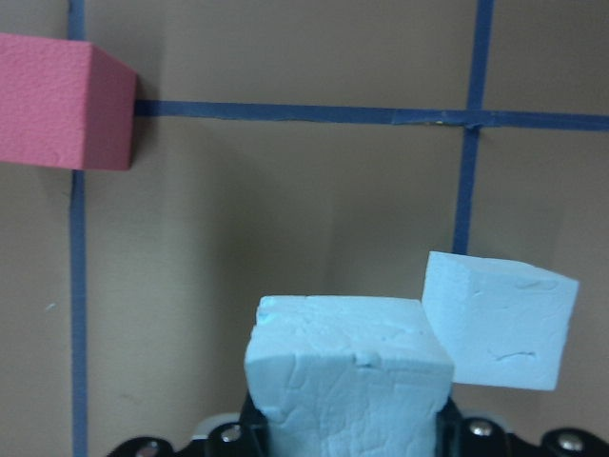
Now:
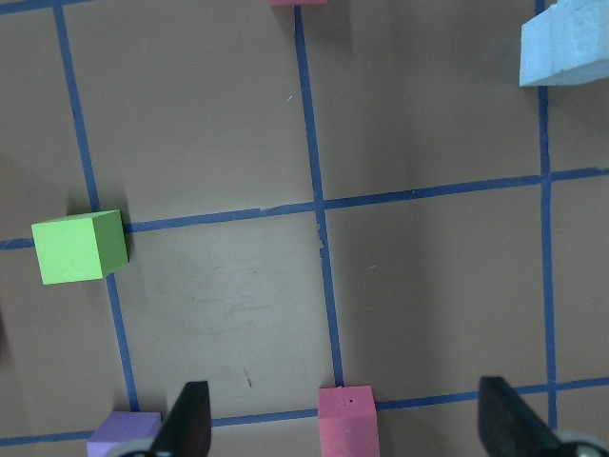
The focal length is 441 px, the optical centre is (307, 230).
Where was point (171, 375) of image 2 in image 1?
out of view
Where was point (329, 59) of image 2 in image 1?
[124, 251]
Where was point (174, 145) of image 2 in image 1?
out of view
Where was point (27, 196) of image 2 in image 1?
out of view
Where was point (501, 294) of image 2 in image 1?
out of view
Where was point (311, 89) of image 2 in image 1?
[90, 292]
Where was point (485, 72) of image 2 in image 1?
hidden
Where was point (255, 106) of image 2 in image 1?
out of view
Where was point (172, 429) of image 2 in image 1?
on the gripper
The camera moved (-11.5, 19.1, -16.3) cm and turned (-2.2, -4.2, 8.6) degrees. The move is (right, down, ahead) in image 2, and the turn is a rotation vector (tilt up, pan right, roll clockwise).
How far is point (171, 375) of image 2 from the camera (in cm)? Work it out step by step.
Same point in image 1: out of view, so can't triangulate
Estimated depth ~ 50.6 cm
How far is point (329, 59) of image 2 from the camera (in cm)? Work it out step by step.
Same point in image 1: (124, 251)
Lens distortion: small
Without the rotation = (124, 251) rotated by (2.2, 4.2, -8.6) degrees = (165, 258)
Shift in y = 258 - 59 = 199 px
Pixels from centre = 258 - 230 = 28 px
Depth = (focal length * move down - pixels from centre * move ahead) / shift = (441 * 19.1 - 28 * (-16.3)) / 199 = (8423.1 - (-456.4)) / 199 = 8879.5 / 199 = 44.6 cm
